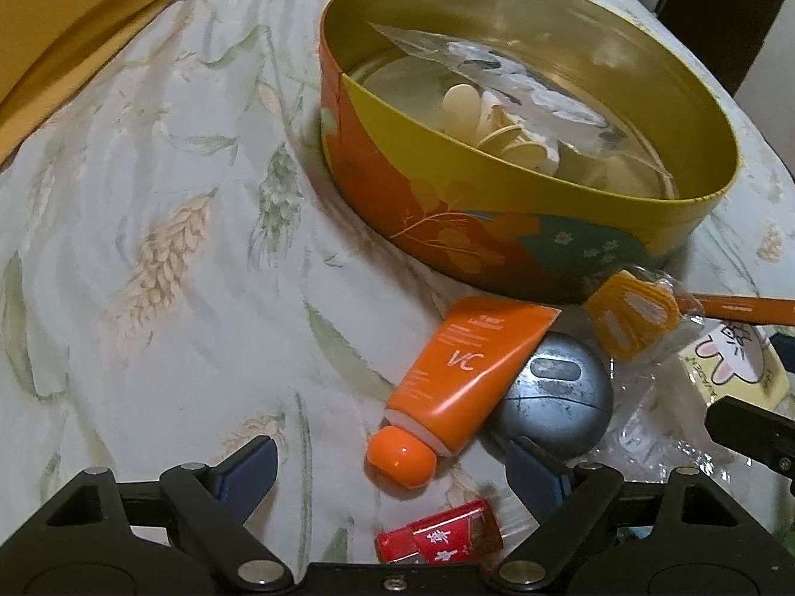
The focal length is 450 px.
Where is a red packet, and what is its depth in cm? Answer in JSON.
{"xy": [438, 537], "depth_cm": 16.7}
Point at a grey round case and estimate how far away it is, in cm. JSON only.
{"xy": [555, 404], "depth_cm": 18.8}
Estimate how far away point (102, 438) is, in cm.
16.6
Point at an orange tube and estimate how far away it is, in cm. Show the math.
Pixel: (469, 370)
Endpoints: (419, 356), (494, 407)
Size in pixels = sqrt((494 - 419)**2 + (407 - 356)**2) = 91 px
Physical size ~ 3.9 cm
Depth = focal length * physical size / size in pixels = 450 * 3.9 / 91 = 19.3 cm
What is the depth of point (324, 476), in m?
0.182
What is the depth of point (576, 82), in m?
0.339
